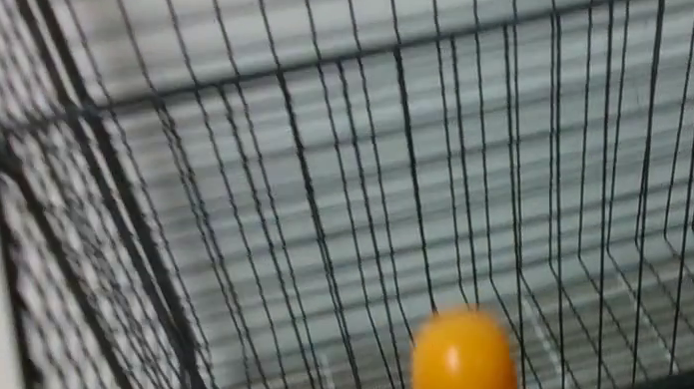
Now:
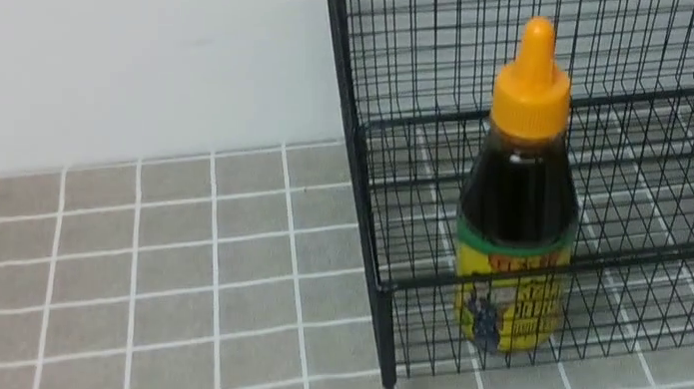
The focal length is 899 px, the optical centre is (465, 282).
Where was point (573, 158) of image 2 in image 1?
out of view
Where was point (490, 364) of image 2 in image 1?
out of view
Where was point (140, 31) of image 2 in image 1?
out of view
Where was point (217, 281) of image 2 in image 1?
out of view
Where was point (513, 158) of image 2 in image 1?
out of view
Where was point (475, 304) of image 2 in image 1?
out of view
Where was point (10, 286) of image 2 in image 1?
out of view
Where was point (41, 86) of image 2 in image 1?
out of view
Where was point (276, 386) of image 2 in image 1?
out of view
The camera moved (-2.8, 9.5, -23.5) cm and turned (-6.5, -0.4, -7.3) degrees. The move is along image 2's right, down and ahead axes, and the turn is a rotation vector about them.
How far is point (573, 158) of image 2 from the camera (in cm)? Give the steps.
Same point in image 1: out of view, so can't triangulate
Depth ≈ 62.4 cm
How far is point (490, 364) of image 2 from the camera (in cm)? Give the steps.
Same point in image 1: out of view, so can't triangulate
Depth ≈ 50.9 cm
